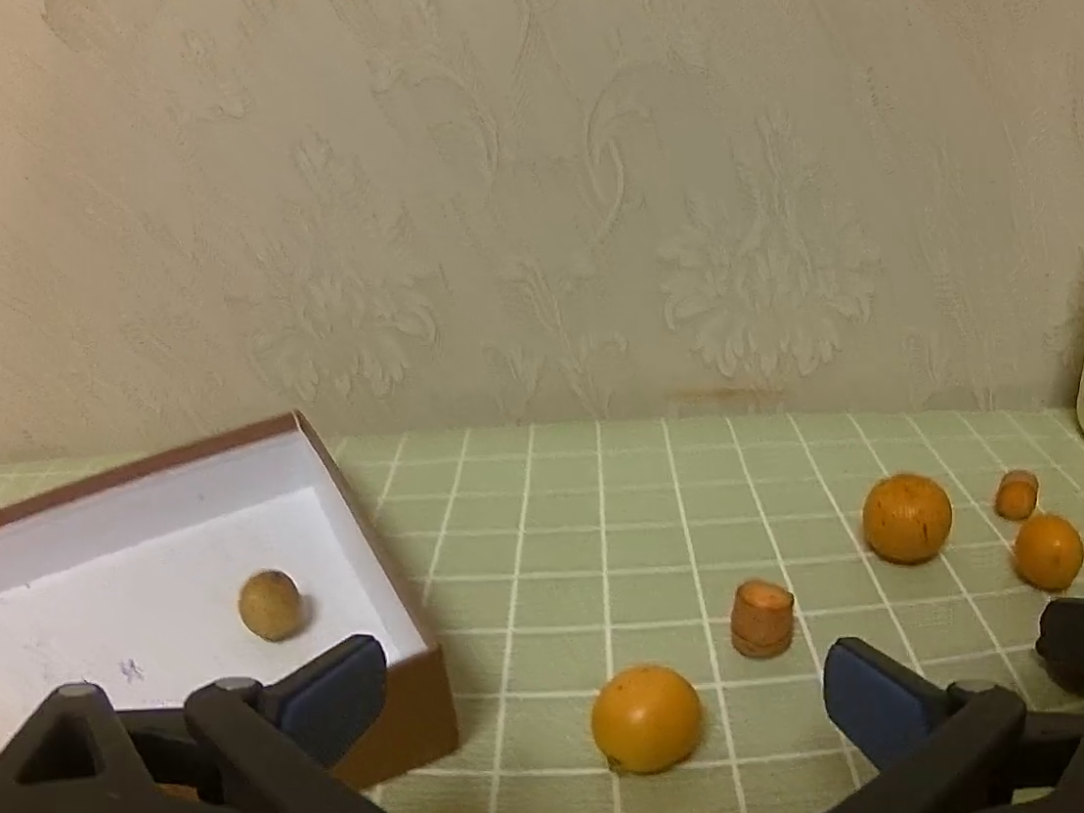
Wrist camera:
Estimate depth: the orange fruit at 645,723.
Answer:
20.4 centimetres.
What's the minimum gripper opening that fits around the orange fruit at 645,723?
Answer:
I'd put it at 3.4 centimetres.
